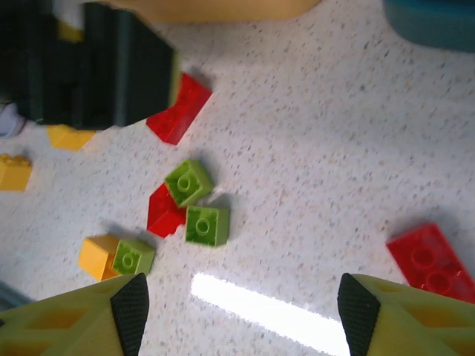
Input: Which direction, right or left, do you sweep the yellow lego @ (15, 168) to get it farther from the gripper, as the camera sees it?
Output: left
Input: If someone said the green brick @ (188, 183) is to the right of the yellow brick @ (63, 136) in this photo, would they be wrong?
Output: no
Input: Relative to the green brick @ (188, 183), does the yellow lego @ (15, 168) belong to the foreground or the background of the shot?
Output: the background
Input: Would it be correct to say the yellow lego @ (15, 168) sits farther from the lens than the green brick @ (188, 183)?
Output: yes
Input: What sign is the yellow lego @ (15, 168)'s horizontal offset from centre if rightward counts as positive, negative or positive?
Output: negative
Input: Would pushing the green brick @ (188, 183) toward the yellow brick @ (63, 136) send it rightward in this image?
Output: no
